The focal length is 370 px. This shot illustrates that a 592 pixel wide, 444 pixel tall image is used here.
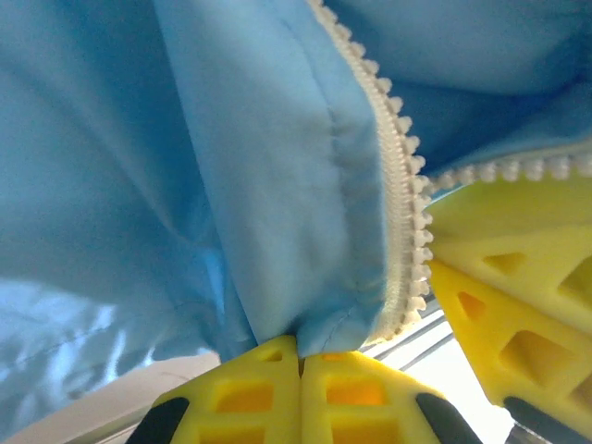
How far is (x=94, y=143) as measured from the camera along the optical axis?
3.55 inches

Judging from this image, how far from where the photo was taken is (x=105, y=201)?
0.099m

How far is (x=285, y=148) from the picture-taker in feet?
0.230

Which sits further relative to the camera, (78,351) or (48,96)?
(78,351)

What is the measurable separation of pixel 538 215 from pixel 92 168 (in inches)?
3.93

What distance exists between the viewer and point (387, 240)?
0.071 metres

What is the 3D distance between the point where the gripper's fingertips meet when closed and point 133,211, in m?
0.062

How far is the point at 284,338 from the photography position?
89 mm

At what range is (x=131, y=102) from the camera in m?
0.088

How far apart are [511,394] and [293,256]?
0.052 meters

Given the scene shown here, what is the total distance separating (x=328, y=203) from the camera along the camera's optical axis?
75 millimetres

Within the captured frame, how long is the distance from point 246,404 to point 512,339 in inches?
2.15

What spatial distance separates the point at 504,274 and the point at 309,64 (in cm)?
5.1

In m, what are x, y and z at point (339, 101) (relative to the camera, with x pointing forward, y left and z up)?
(0.064, -0.008, 0.021)

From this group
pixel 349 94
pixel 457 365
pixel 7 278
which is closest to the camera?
pixel 349 94

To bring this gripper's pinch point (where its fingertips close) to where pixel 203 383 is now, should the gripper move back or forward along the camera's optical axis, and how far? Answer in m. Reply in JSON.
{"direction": "back", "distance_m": 0.024}

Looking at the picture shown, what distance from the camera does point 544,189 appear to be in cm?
6.4

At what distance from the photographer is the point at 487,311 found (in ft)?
0.230

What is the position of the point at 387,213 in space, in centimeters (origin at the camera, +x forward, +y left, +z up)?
(6.9, -1.7, 0.2)

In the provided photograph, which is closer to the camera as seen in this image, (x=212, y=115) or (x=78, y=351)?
(x=212, y=115)

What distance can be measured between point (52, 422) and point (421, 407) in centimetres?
11.7

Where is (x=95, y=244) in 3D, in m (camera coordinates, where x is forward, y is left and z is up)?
(0.102, 0.057, -0.007)

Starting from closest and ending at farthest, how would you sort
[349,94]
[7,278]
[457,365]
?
[349,94]
[7,278]
[457,365]

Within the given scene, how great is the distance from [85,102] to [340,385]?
0.279 ft

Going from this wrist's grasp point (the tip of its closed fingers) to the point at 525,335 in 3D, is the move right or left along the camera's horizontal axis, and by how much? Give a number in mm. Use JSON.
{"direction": "right", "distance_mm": 43}

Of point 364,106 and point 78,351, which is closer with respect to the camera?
point 364,106

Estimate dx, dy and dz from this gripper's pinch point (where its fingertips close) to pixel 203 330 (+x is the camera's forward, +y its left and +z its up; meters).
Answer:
(0.029, 0.033, -0.002)
